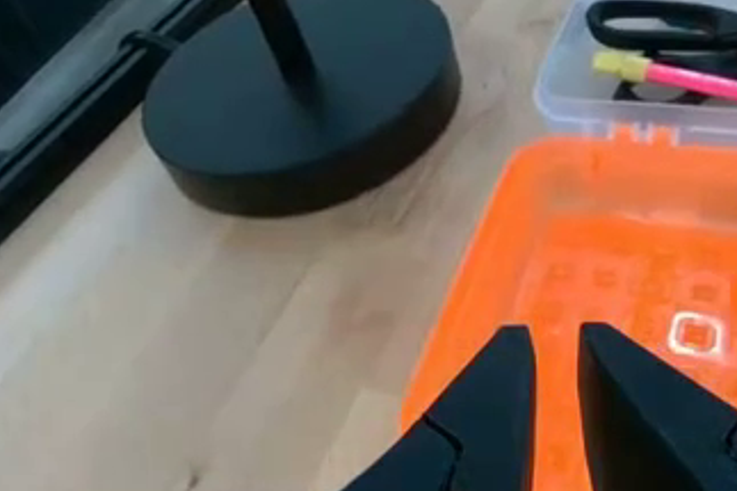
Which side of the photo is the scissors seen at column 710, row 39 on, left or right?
right
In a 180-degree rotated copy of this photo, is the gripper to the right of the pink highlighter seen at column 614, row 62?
yes
